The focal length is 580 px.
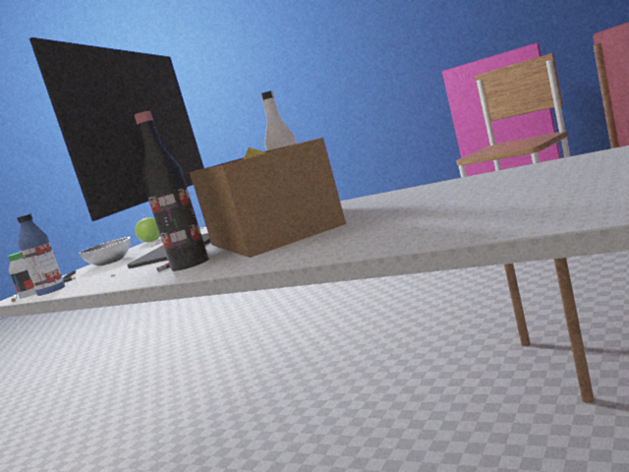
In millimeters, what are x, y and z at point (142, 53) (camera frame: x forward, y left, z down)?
(1404, 419, -442)

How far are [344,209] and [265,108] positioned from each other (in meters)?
0.31

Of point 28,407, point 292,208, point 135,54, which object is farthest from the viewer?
point 28,407

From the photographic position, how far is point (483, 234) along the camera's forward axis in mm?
757

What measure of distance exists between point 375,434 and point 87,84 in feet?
3.57

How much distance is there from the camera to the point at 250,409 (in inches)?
73.23

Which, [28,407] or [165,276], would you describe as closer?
[165,276]

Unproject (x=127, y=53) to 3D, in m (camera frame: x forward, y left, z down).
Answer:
(1.336, 0.432, -0.421)

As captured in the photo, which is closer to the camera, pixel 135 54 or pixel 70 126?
pixel 70 126

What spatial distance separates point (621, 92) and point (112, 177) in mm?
1349

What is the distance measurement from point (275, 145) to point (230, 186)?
0.36 metres

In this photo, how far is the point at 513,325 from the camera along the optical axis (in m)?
1.94

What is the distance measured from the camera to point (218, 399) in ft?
6.57

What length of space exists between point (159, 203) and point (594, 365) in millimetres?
1219

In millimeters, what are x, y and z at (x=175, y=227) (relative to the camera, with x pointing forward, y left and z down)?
(1084, 260, -16)

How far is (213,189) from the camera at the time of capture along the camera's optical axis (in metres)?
1.12

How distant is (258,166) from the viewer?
1032 millimetres

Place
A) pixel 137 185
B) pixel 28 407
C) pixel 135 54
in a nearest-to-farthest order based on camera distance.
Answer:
pixel 137 185 < pixel 135 54 < pixel 28 407

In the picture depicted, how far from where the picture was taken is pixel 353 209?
125.6 cm

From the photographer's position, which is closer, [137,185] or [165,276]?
[165,276]

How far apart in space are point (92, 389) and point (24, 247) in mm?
1398

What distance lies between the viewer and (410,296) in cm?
252.2

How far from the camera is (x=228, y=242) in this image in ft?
3.77
